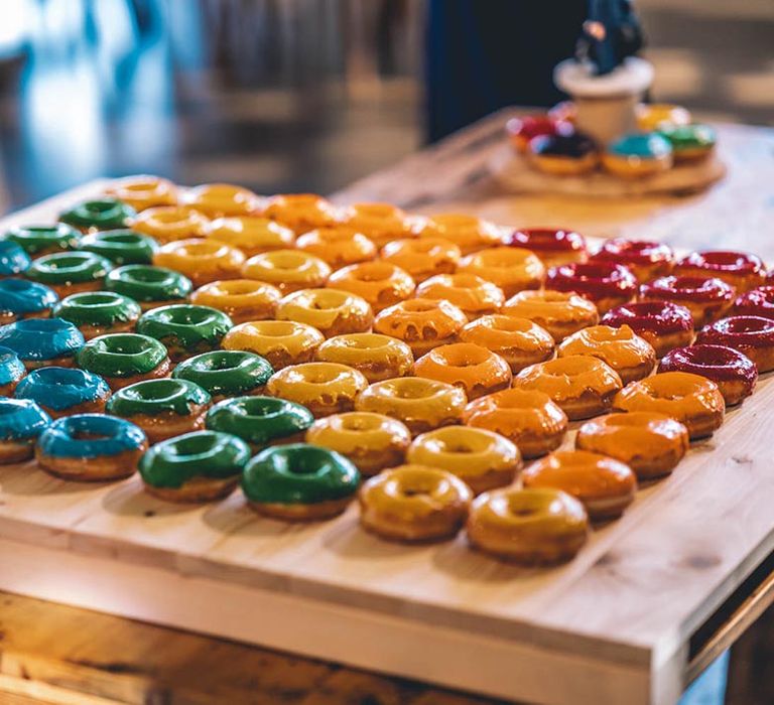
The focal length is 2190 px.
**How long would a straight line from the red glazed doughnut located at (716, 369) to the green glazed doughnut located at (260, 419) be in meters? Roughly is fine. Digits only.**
0.4

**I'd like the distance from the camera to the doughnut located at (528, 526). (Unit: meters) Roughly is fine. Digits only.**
1.7

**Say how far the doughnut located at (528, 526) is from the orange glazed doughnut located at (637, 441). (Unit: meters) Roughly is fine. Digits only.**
0.2

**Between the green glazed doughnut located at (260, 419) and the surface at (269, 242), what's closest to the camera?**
green glazed doughnut located at (260, 419)

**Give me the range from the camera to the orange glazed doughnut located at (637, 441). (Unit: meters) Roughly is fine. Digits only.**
1.8

